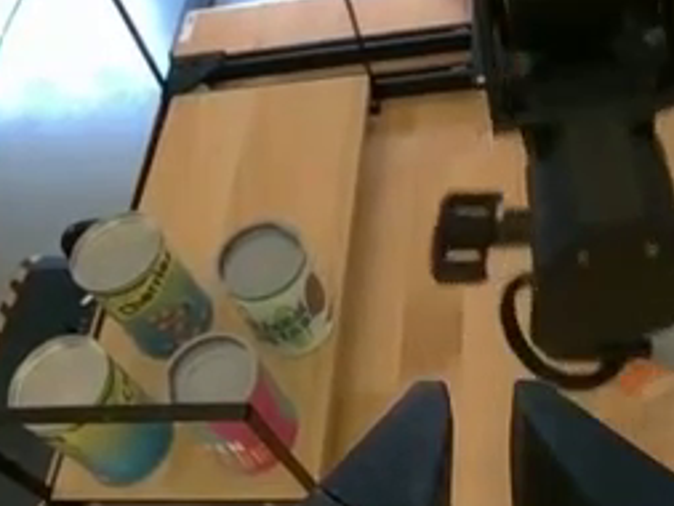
How much distance separates the camera from the point at (54, 387)? I need it in centimeters. Format: JSON
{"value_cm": 55.8}
From where the camera stands, is the point at (342, 435) or the point at (6, 227) closer? Format: JSON
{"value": "point at (342, 435)"}
Can you tell how far the point at (233, 163) is from the camera? I need it in centimeters. Format: JSON
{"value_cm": 77.7}
